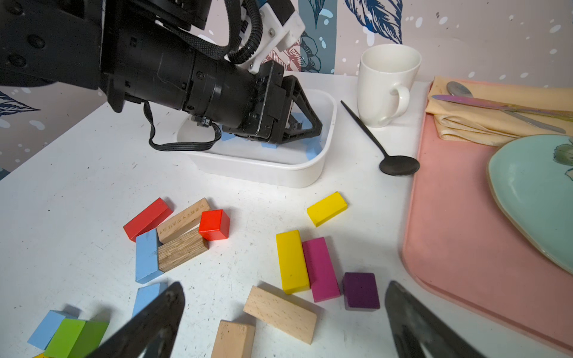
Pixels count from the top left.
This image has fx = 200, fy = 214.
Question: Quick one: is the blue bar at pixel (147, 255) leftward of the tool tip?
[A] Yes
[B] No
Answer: A

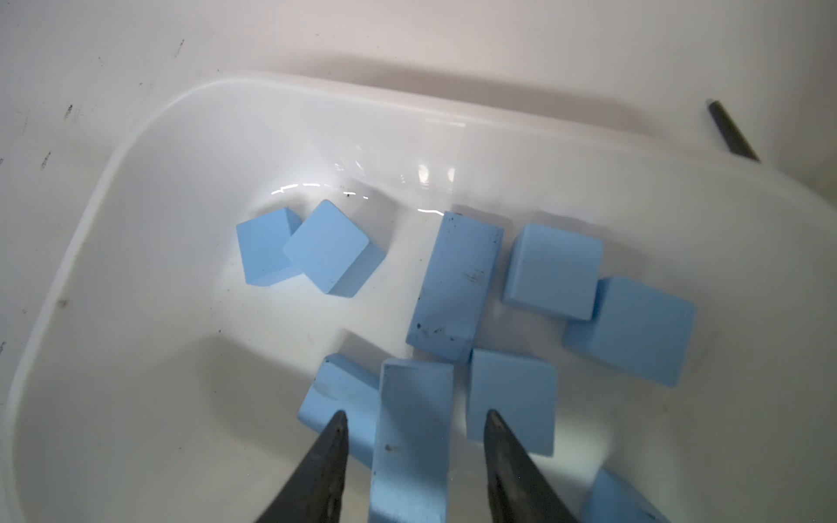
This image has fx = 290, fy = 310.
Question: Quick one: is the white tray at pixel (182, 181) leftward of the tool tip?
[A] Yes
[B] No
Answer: A

